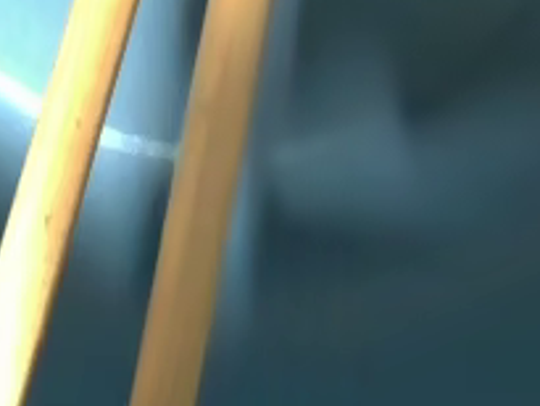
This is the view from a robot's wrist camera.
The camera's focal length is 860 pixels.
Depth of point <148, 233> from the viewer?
~5.5 inches

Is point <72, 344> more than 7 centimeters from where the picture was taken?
Yep

